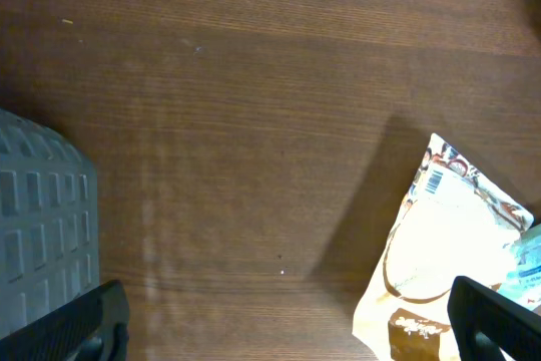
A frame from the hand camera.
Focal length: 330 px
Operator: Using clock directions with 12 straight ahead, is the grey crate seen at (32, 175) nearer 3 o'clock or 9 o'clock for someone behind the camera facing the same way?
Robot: 9 o'clock
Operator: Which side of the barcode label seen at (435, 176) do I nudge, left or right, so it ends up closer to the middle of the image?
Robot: right
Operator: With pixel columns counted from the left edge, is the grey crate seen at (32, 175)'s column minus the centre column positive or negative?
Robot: negative
